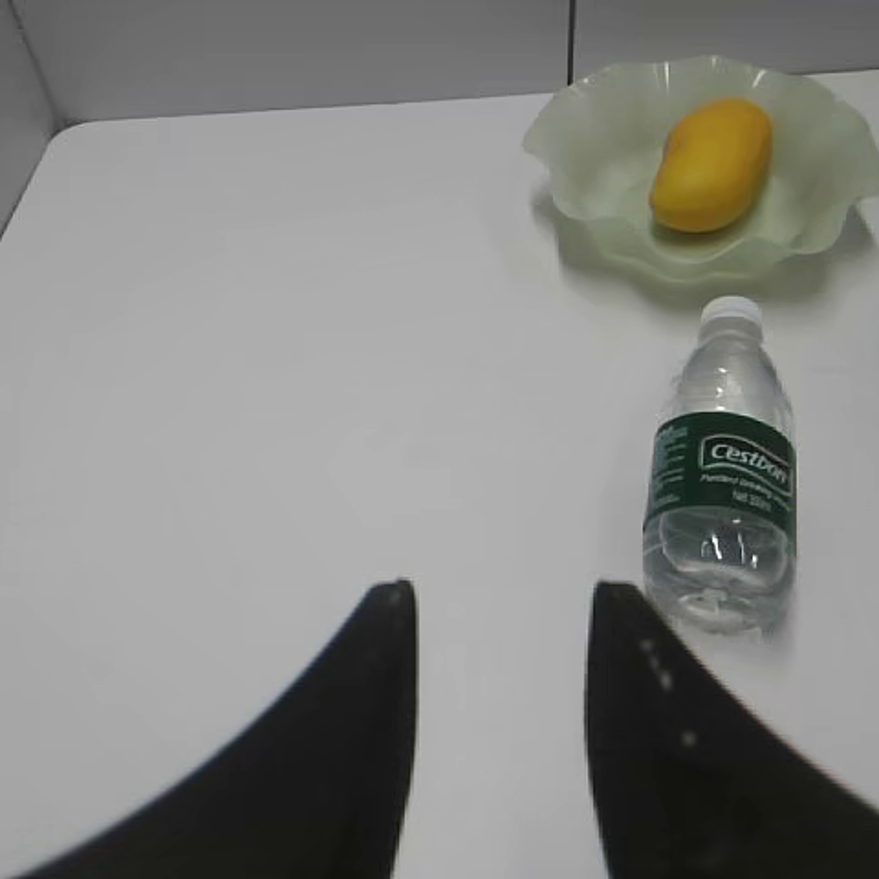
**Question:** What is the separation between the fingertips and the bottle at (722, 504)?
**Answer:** About 9.6 in straight-line.

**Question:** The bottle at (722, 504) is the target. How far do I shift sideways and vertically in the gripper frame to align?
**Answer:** Move the gripper 3.5 in right and 3.3 in down.

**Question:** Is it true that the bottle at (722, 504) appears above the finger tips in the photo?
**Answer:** Yes.

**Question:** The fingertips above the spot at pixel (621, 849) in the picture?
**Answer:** Yes.

